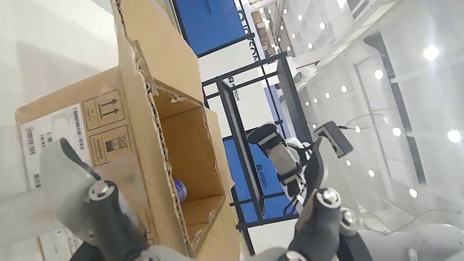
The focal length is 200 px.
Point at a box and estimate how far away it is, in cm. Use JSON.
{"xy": [137, 120], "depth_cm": 19.6}
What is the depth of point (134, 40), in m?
0.22
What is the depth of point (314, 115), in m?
6.66
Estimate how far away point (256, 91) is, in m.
3.24
